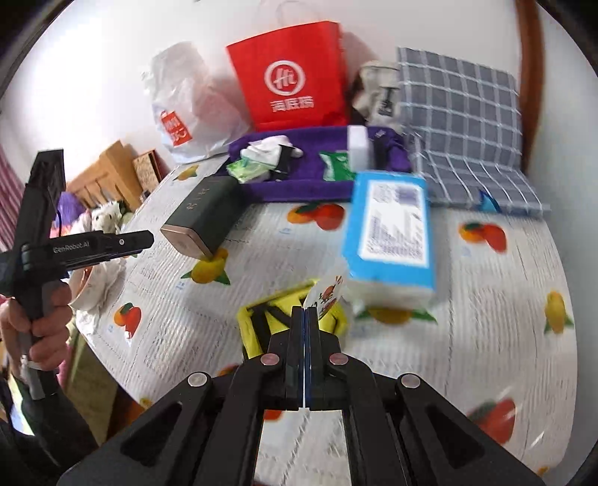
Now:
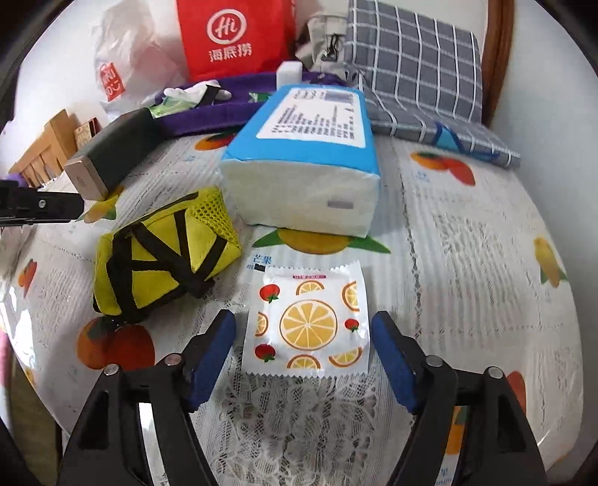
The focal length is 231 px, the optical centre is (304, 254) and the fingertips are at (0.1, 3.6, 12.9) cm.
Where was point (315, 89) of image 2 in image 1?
[388, 183]
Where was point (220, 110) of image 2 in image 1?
[305, 185]
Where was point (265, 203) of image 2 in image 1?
[361, 293]
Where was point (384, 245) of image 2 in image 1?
[433, 316]
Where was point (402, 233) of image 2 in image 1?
[446, 305]
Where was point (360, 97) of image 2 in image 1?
[422, 189]
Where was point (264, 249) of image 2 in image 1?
[361, 322]
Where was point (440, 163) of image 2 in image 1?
[480, 234]
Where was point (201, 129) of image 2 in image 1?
[288, 199]
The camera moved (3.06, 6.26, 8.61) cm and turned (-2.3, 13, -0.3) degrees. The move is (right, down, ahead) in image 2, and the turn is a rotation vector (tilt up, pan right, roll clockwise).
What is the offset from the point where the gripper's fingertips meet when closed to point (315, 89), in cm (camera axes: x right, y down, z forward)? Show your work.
Match in image 1: (388, 183)
Lens distortion: too large to triangulate
Depth by eye ≈ 17.9 cm
Right of the camera ≈ 1.1 cm
Down from the camera ≈ -15.7 cm
From the fingertips = (right, down, depth) − fingertips = (1.1, -15.7, 17.9) − (0.1, 3.6, 12.9) = (1.0, -19.3, 5.0) cm
Between the fingers? no
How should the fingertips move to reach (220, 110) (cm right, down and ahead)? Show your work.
Match in image 1: (305, 185)
Lens distortion: too large to triangulate
Depth by eye ≈ 22.5 cm
Right of the camera ≈ -10.1 cm
Down from the camera ≈ -17.4 cm
From the fingertips = (right, down, depth) − fingertips = (-10.1, -17.4, 22.5) − (0.1, 3.6, 12.9) = (-10.2, -21.0, 9.6) cm
Between the fingers? no
